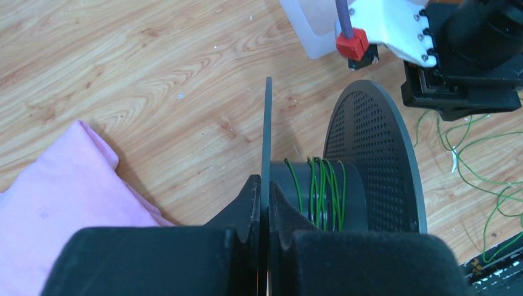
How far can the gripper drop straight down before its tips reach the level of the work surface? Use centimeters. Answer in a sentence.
The tips are 19.3 cm up.

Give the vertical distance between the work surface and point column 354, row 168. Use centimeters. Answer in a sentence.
It's 15.9 cm up.

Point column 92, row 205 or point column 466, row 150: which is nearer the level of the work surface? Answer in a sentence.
It's point column 466, row 150.

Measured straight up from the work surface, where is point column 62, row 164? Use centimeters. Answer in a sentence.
Its height is 4.0 cm.

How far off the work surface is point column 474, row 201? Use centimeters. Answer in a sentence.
Its height is 0.0 cm.

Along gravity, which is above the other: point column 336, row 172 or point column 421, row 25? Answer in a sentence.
Point column 336, row 172 is higher.

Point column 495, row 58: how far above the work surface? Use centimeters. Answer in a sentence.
It's 14.9 cm up.

